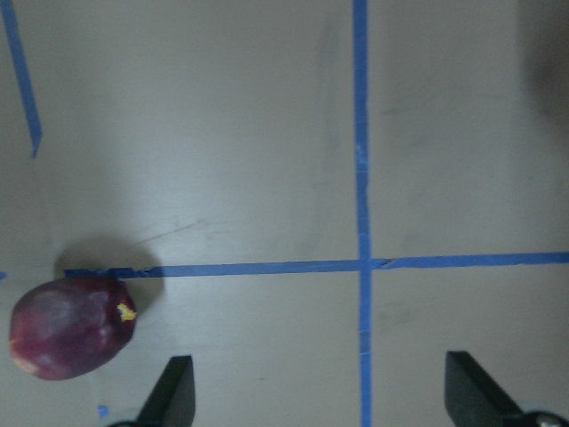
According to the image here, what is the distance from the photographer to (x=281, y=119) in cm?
29.7

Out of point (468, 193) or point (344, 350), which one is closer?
point (468, 193)

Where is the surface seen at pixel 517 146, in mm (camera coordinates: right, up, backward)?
(166, 48, -297)

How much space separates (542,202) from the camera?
12.17 inches

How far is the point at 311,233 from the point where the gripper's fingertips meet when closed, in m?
0.170

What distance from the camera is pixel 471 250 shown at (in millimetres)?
323

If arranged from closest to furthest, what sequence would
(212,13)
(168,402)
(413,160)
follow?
(168,402), (212,13), (413,160)

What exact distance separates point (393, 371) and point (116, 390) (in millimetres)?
253

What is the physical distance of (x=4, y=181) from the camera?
32.2 cm

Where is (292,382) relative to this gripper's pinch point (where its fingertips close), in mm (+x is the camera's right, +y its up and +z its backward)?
(-6, -93, -210)

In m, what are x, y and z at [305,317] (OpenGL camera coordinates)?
(0.016, -0.087, -0.348)

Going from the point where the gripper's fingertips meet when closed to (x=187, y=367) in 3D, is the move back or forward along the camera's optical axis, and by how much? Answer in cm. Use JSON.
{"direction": "back", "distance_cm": 2.4}

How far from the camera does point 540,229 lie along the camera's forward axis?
12.43 inches

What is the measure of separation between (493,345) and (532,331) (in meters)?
0.033

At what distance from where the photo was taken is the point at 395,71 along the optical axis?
0.284 metres

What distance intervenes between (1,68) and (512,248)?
0.404 m

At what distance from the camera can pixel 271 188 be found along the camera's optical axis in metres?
0.314

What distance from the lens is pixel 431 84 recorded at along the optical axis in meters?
0.286

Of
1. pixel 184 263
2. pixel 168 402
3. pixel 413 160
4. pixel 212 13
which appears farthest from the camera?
pixel 184 263

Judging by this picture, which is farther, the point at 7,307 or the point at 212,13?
the point at 7,307

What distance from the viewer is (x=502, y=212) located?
31.3cm

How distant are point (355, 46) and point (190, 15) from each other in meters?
0.113

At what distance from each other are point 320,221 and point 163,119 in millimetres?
139

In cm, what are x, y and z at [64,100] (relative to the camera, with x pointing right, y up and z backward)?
(-16.1, 8.2, -30.0)

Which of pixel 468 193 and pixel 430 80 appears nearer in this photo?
pixel 430 80

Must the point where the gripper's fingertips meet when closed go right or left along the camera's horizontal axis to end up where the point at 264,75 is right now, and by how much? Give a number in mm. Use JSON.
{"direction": "left", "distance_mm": 27}

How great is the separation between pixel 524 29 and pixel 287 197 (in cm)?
19.6
